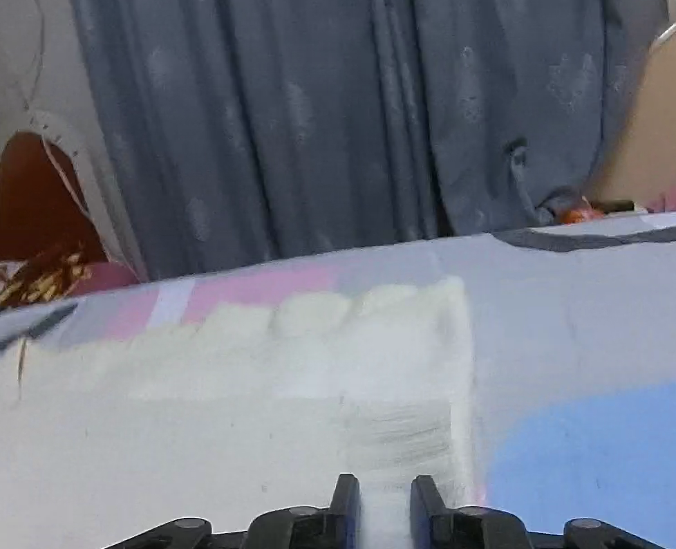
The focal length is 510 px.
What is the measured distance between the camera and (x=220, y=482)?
0.159 m

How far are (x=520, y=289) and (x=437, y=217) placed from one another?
0.906 metres

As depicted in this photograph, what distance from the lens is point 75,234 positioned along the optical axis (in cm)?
124.9

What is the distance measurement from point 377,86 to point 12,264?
1.000 m

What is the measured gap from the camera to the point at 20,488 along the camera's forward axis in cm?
18.7

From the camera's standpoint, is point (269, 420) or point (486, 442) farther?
point (269, 420)

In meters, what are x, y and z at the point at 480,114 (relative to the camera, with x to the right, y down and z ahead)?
(0.283, -0.336, 0.999)

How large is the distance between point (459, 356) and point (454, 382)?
16mm

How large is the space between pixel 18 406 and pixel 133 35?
3.229 ft

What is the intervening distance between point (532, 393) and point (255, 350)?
0.131 m

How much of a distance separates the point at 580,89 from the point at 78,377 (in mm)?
1024

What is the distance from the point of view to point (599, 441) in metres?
0.154

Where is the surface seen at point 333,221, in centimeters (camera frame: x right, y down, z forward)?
(-1.1, -12.2, 118.4)

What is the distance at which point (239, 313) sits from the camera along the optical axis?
0.915ft

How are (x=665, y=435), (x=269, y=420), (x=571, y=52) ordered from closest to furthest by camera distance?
(x=665, y=435)
(x=269, y=420)
(x=571, y=52)

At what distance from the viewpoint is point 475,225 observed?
1.077m

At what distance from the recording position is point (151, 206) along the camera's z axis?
3.875ft

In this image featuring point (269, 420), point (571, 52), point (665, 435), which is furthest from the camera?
point (571, 52)

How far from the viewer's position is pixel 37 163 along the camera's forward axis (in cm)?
117.9

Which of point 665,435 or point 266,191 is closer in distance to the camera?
point 665,435

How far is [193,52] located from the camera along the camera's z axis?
1.010m

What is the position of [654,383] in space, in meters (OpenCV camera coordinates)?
(0.123, 0.039, 0.171)

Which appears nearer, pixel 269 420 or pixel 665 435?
pixel 665 435
